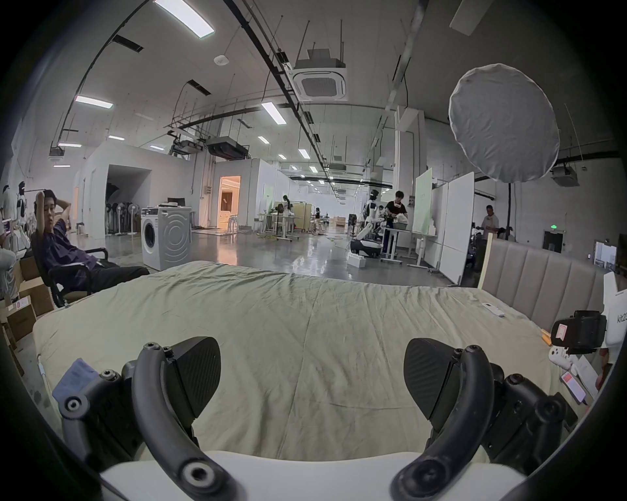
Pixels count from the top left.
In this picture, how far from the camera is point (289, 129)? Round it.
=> about 6.2 meters
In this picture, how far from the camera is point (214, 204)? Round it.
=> about 6.9 meters
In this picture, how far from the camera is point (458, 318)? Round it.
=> about 0.6 meters
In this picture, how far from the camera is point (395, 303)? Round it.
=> about 0.7 meters
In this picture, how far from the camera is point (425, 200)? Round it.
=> about 3.5 meters
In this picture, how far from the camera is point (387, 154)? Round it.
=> about 6.3 meters
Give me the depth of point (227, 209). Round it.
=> about 7.2 meters
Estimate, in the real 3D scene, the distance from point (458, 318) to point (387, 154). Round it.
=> about 7.5 meters
